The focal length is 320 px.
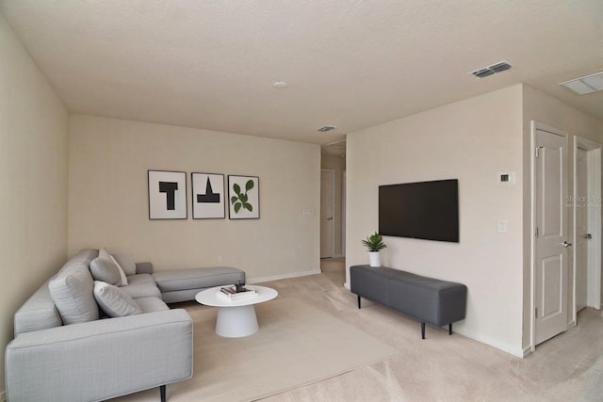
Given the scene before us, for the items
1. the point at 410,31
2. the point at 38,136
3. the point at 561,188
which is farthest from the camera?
the point at 561,188

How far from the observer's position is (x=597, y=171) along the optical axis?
4223 millimetres

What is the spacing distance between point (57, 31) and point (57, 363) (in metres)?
2.20

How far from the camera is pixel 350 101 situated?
12.2ft

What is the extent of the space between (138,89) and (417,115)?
10.8 ft

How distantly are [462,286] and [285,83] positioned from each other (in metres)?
2.82

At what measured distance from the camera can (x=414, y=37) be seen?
7.50ft

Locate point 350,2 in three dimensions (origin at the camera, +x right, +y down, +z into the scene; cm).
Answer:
(29, -117, 191)

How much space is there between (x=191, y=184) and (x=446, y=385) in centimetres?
431

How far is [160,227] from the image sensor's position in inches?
196

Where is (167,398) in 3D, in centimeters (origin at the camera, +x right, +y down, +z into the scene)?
(-96, 142, 232)

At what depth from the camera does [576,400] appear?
233 centimetres

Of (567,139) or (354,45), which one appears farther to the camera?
(567,139)

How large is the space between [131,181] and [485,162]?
4.65 metres

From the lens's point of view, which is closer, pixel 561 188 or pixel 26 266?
pixel 26 266

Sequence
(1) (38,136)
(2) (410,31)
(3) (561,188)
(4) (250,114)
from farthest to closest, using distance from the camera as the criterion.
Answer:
(4) (250,114) > (3) (561,188) > (1) (38,136) > (2) (410,31)

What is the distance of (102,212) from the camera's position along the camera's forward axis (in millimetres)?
4582

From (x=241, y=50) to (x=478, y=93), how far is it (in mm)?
2487

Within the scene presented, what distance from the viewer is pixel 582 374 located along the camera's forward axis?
8.84 feet

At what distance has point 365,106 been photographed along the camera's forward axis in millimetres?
3922

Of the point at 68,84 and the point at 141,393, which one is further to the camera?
the point at 68,84

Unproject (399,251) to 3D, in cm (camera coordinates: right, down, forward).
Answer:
(133, 69, 442)

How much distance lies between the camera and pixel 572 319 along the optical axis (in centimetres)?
371
